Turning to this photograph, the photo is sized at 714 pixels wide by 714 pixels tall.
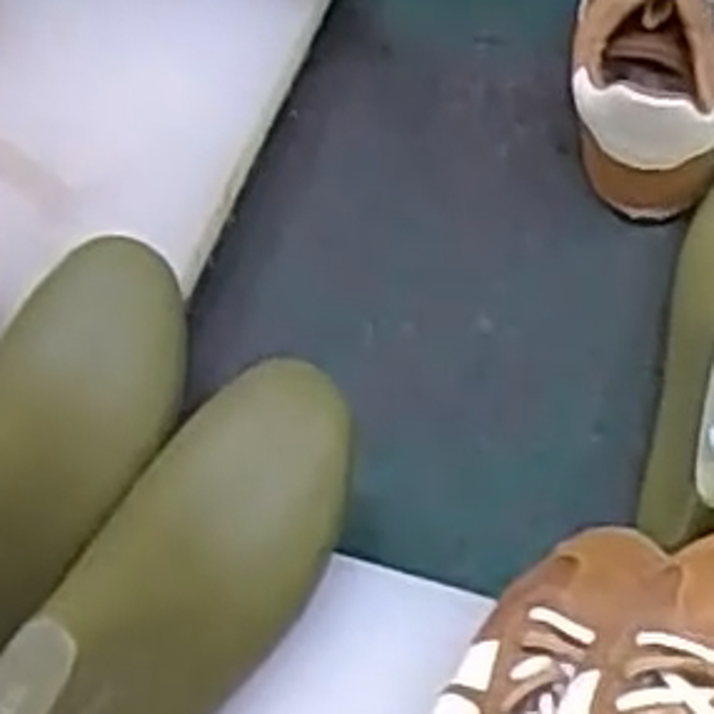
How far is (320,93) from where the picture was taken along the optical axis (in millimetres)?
845

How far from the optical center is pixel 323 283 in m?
0.784

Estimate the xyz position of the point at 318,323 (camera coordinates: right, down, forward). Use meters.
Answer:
(-0.019, -0.017, 0.773)

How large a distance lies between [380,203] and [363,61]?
0.312 feet

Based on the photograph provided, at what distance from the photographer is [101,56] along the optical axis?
79.1 centimetres

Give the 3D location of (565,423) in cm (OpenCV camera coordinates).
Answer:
(10.3, 3.2, 75.6)

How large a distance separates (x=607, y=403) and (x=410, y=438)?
0.100 metres

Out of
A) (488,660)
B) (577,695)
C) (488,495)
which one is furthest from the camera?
(488,495)

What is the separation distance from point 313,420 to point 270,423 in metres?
0.017

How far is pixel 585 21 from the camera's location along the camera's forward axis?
80.3cm

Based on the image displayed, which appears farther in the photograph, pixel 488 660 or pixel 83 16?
pixel 83 16

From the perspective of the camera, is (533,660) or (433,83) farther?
(433,83)

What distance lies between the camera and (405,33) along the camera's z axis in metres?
0.878

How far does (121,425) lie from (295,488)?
0.260 ft

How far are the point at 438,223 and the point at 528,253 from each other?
0.050 m

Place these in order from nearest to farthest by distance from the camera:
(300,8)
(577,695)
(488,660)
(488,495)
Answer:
(577,695) < (488,660) < (488,495) < (300,8)

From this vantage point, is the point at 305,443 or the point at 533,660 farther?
the point at 305,443

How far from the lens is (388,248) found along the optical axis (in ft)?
2.618

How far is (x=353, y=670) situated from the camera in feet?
2.079

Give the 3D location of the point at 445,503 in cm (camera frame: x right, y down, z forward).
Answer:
(4.3, 7.0, 74.2)

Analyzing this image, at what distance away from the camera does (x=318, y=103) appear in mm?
842

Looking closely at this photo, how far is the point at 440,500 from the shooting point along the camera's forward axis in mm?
743

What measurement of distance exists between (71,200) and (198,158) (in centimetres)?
6.5
